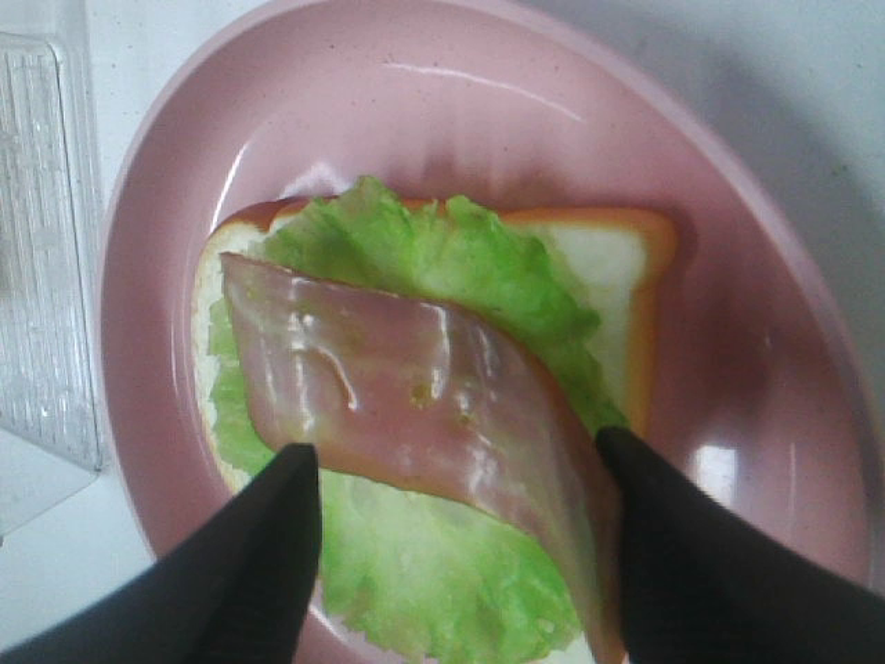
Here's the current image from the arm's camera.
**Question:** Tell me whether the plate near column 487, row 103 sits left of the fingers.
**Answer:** nope

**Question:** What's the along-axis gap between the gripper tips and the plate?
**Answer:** ~64 millimetres

